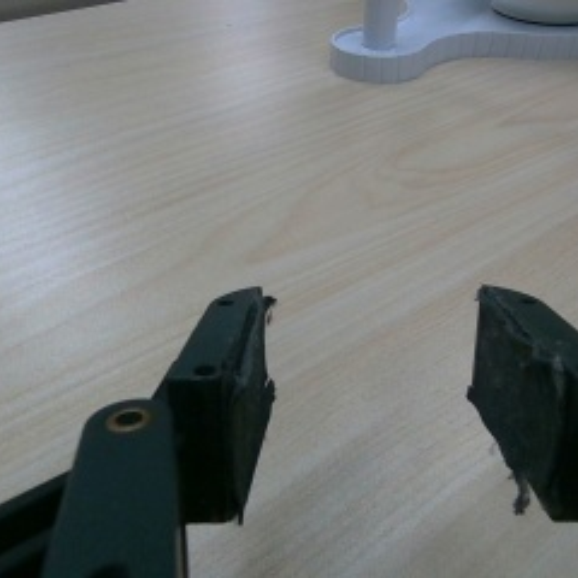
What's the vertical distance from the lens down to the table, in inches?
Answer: 4.8
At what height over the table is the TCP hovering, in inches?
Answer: 1.5
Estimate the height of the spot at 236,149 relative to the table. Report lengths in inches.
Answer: 0.0
